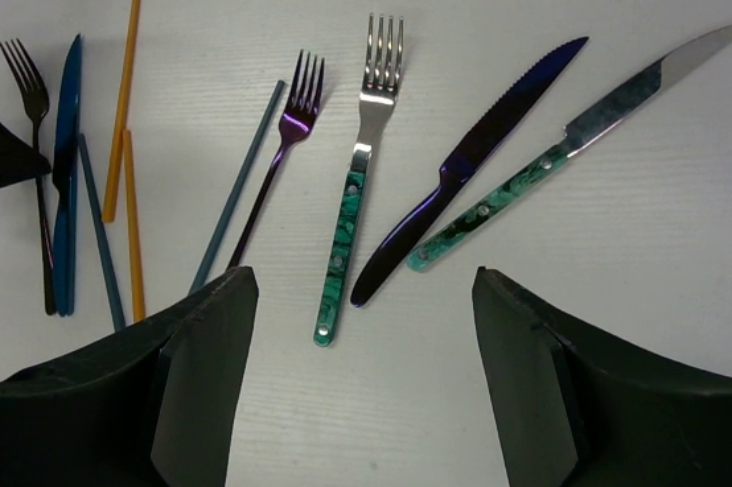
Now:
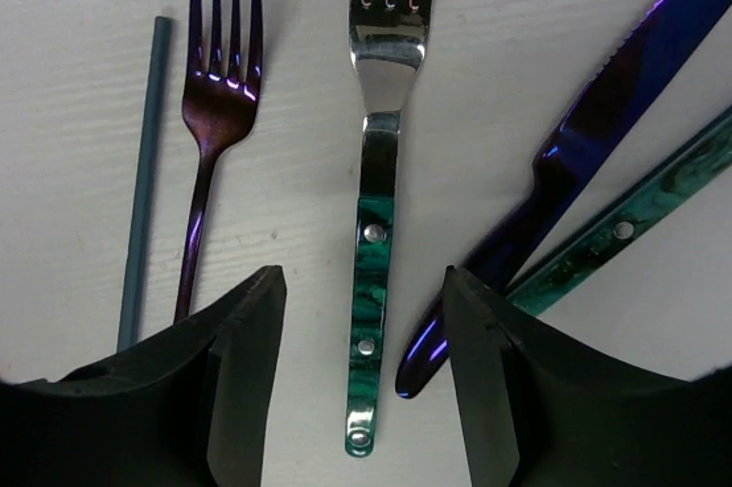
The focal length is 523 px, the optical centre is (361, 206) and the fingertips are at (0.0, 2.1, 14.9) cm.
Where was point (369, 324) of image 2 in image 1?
[342, 245]
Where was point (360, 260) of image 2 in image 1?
[343, 206]
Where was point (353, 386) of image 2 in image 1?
[326, 288]
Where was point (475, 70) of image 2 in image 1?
[414, 121]
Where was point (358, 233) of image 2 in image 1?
[344, 191]
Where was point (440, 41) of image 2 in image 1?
[400, 106]
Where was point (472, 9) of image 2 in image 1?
[415, 94]
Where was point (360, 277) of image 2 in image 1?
[341, 216]
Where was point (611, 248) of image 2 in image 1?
[476, 221]
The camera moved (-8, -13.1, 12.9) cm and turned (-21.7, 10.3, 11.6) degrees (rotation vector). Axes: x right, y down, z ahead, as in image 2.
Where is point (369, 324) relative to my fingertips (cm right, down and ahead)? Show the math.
Same point in image 1: (342, 245)
Lens distortion: small
With the camera's turn undone = (342, 245) rotated by (21.7, -10.3, -11.6) degrees = (230, 55)
Parallax in y = 55 - 324 = -269 px
Pixels from centre = 55 - 206 = -151 px
Depth = (focal length * move down - pixels from centre * move ahead) / parallax = (523 * (-13.1) - (-151) * 12.9) / (-269) = (-6851.3 - (-1947.9)) / (-269) = -4903.4 / (-269) = 18.2 cm
Right of the camera = (x - centre x) * depth / focal length = (369 - 361) * 18.2 / 523 = 0.3 cm
Down from the camera = (y - centre y) * depth / focal length = (324 - 206) * 18.2 / 523 = 4.1 cm
From the fingertips = (right, down, depth) - fingertips = (0.3, 4.1, 18.2) - (0.0, 2.1, 14.9) = (0.3, 2.0, 3.3) cm
Would closing now pinch that exact spot? no
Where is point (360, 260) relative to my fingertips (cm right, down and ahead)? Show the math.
Same point in image 1: (343, 206)
Lens distortion: small
With the camera's turn undone = (343, 206) rotated by (21.7, -10.3, -11.6) degrees = (221, 11)
Parallax in y = 11 - 260 = -249 px
Pixels from centre = 11 - 206 = -195 px
Depth = (focal length * move down - pixels from centre * move ahead) / parallax = (523 * (-13.1) - (-195) * 12.9) / (-249) = (-6851.3 - (-2515.5)) / (-249) = -4335.8 / (-249) = 17.4 cm
Right of the camera = (x - centre x) * depth / focal length = (360 - 361) * 17.4 / 523 = 0.0 cm
Down from the camera = (y - centre y) * depth / focal length = (260 - 206) * 17.4 / 523 = 1.8 cm
From the fingertips = (right, down, depth) - fingertips = (0.0, 1.8, 17.4) - (0.0, 2.1, 14.9) = (0.0, -0.3, 2.5) cm
Would closing now pinch that exact spot? no
